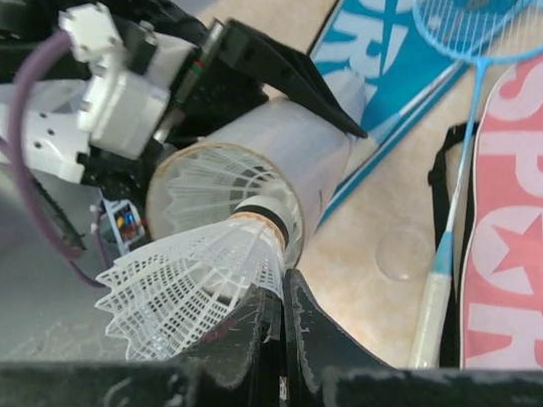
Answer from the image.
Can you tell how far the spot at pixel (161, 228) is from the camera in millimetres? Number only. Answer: 188
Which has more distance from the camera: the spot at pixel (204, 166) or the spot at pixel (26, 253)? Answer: spot at pixel (26, 253)
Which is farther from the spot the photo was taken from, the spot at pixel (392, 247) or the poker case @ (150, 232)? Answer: not in frame
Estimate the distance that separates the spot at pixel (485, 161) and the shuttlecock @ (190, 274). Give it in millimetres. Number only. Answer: 423
